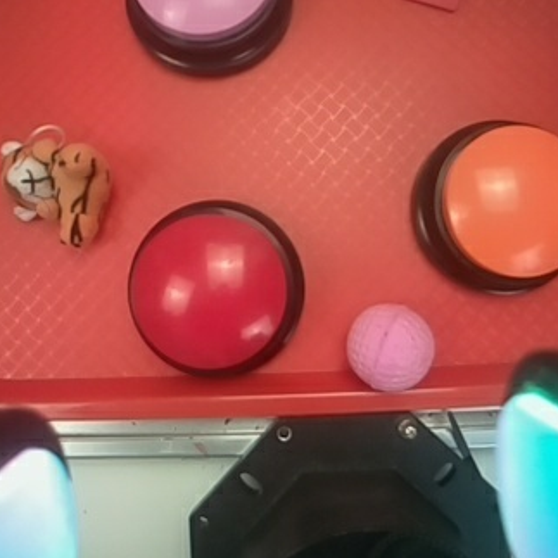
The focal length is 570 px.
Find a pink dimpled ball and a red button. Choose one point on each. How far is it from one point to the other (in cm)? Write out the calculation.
Pink dimpled ball: at (391, 344), depth ≈ 26.4 cm
Red button: at (213, 285), depth ≈ 25.5 cm
Offset in the image plane ≈ 8.6 cm
Depth offset = 26.4 - 25.5 = 0.9 cm
Straight-line distance = √(offset in the image plane² + depth offset²) = √(8.6² + 0.9²) = 8.6 cm
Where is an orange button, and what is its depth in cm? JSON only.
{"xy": [515, 201], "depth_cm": 26.1}
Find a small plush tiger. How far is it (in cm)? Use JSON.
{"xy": [63, 187], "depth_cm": 26.9}
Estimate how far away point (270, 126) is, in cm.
30.0
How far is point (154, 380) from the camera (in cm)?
28.9
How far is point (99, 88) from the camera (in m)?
0.302
